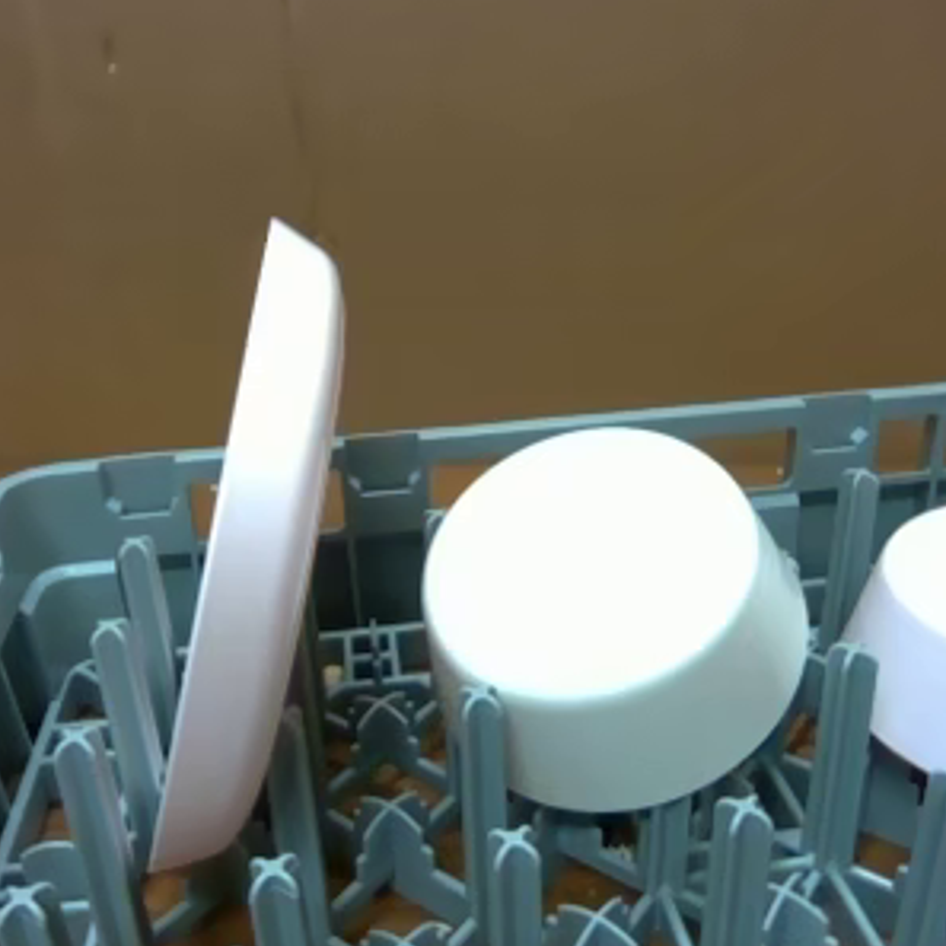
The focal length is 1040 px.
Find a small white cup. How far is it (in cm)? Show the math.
Location: (609, 578)
Edges: (500, 466), (715, 775)
Size in the image = √((715 - 500)² + (775 - 466)²) = 376 px
Actual size ≈ 10.9 cm
Depth = focal length · actual size / size in the image = 1040 · 10.9 / 376 = 30.1 cm
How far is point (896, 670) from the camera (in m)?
0.305
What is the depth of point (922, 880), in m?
0.249
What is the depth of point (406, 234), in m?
0.585
